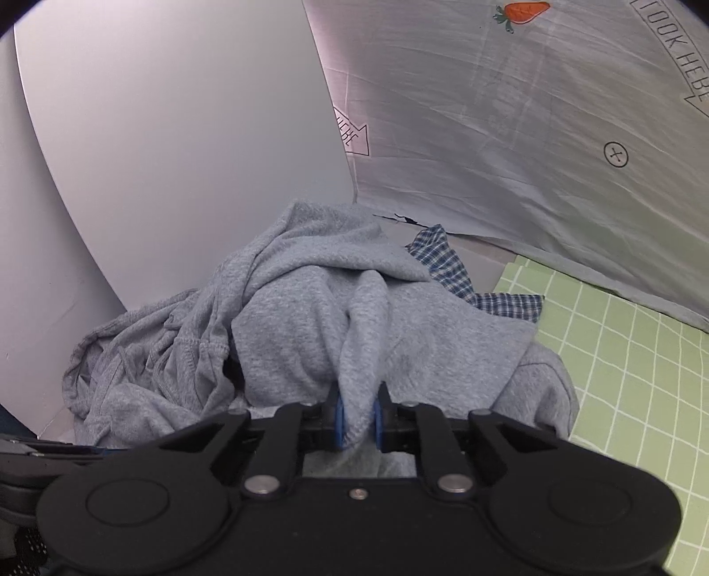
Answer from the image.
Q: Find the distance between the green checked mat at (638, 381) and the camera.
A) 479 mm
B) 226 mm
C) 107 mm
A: B
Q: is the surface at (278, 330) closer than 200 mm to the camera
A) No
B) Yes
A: B
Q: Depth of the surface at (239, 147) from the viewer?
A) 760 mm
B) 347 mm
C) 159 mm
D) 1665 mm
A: B
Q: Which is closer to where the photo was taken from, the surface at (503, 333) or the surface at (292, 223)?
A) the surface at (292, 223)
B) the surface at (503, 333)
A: B
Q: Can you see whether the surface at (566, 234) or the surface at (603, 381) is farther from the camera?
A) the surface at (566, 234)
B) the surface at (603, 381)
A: A
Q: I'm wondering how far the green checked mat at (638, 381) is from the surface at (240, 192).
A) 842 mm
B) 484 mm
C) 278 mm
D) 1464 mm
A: B
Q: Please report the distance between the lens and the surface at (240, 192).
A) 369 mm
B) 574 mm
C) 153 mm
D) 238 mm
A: A
